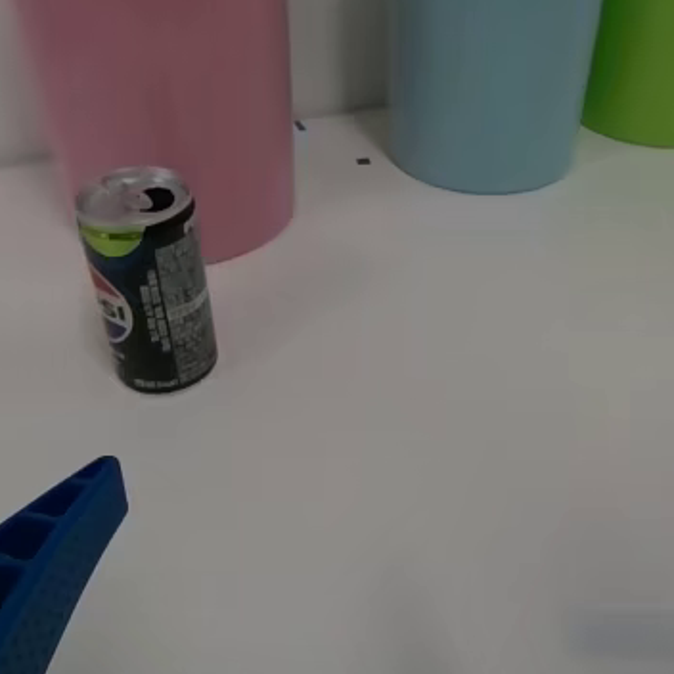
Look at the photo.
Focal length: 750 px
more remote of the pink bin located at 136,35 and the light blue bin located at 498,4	light blue bin
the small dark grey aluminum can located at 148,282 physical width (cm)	5.0
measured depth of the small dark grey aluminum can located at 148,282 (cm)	34.0
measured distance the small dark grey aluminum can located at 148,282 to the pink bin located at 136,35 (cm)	13.8
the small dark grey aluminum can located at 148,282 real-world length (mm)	111
